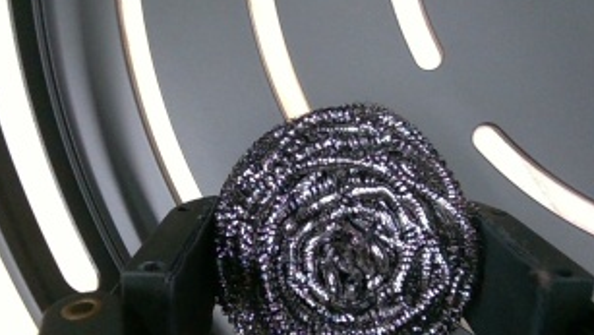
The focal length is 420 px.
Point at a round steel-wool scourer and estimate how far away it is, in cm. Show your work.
Location: (349, 243)
Endpoints: (217, 243), (476, 243)
Span in the image = 476 - 217 = 259 px
Actual span ≈ 4.7 cm
Distance from the camera = focal length · actual span / span in the image = 420 · 4.7 / 259 = 7.6 cm
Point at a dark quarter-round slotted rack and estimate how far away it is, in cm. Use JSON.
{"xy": [546, 91], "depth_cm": 11.6}
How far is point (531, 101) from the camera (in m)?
0.117
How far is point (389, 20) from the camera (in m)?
0.121
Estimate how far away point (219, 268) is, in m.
0.079
